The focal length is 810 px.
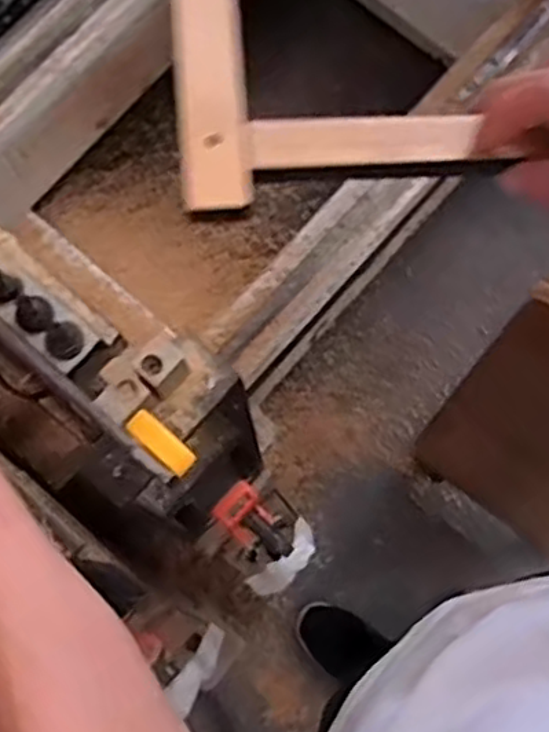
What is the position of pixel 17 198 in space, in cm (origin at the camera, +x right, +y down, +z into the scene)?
(-49.0, -31.1, 160.1)

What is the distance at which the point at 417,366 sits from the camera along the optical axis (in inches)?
63.34

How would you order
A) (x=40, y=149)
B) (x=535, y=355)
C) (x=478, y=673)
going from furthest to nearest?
(x=40, y=149)
(x=535, y=355)
(x=478, y=673)

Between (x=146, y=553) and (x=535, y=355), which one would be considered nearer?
(x=535, y=355)

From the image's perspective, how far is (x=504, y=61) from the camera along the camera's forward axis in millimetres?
1422

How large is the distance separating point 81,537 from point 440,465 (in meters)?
0.653

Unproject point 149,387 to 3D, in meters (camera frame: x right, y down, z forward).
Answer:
(-0.086, 0.017, 0.565)

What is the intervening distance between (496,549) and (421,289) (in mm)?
534

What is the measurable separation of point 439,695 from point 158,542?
1.042 meters

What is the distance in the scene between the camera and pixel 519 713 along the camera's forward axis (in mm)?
354

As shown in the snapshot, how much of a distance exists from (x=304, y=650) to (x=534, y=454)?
65.9cm

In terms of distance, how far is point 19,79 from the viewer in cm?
144.0

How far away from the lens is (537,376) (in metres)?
0.811

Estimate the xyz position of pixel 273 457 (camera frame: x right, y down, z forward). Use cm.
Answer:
(-0.2, 17.9, 152.9)

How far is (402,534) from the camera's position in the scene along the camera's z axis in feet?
4.879

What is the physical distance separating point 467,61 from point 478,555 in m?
0.896

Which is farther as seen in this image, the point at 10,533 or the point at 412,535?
the point at 412,535

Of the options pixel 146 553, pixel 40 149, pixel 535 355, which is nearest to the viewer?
pixel 535 355

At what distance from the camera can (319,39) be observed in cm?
183.4

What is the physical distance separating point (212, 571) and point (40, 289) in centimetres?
91.7

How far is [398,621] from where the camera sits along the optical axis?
57.56 inches

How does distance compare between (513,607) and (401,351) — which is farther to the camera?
(401,351)

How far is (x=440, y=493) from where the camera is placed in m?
1.530
